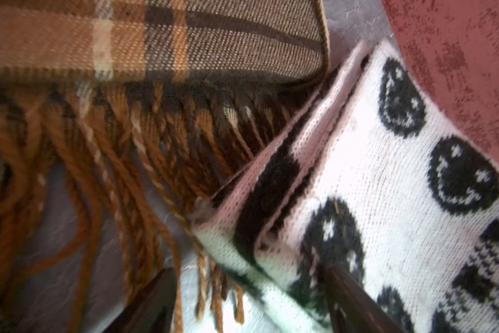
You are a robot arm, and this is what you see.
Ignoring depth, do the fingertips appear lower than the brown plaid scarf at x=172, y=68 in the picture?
yes
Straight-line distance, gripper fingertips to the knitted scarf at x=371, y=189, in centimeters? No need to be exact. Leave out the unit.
10
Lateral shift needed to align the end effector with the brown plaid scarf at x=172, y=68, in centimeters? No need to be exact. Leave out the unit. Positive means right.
-4
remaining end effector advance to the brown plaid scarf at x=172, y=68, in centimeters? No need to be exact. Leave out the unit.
5
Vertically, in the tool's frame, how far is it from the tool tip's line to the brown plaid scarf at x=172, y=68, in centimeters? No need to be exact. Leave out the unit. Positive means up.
+8
